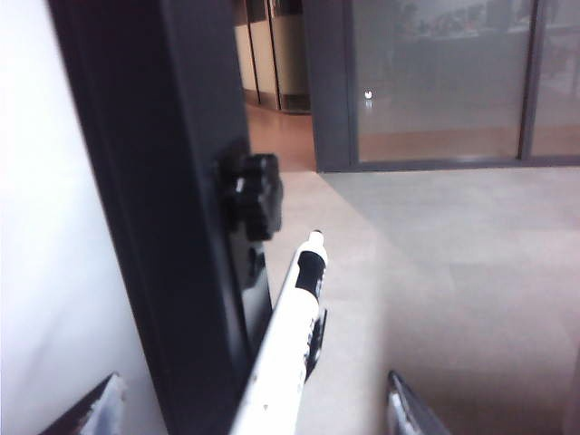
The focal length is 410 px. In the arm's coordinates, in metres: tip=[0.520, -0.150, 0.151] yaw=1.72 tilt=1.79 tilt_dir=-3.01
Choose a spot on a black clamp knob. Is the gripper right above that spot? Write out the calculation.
Black clamp knob: pixel (254, 195)
Where the gripper would land: (264, 432)
Gap right in the image ≈ -0.001 m
Gap up in the image ≈ 0.029 m
Image right, in the arm's axes = (cos(yaw), sin(yaw)) = (cos(1.72), sin(1.72)) = (-0.149, 0.989)
Image up, in the arm's axes = (-sin(yaw), cos(yaw)) = (-0.989, -0.149)
Move = gap right × image right + gap up × image up = -0.001 × (-0.149, 0.989) + 0.029 × (-0.989, -0.149) = (-0.029, -0.005) m
New position = tip + move = (0.520, -0.150) + (-0.029, -0.005) = (0.491, -0.155) m
Distance to move = √((-0.029)² + (-0.005)²) = 0.029 m
Lined up (within 0.02 m)? 0.029 ≥ 0.02, so no
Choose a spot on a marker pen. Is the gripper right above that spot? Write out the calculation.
Marker pen: pixel (289, 341)
Where the gripper would land: (264, 432)
Gap right in the image ≈ 0.005 m
Gap up in the image ≈ 0.033 m
Image right, in the arm's axes = (cos(yaw), sin(yaw)) = (cos(1.72), sin(1.72)) = (-0.149, 0.989)
Image up, in the arm's axes = (-sin(yaw), cos(yaw)) = (-0.989, -0.149)
Move = gap right × image right + gap up × image up = 0.005 × (-0.149, 0.989) + 0.033 × (-0.989, -0.149) = (-0.033, 0.000) m
New position = tip + move = (0.520, -0.150) + (-0.033, 0.000) = (0.487, -0.150) m
Distance to move = √((-0.033)² + 0.000²) = 0.033 m
Lined up (within 0.02 m)? 0.033 ≥ 0.02, so no
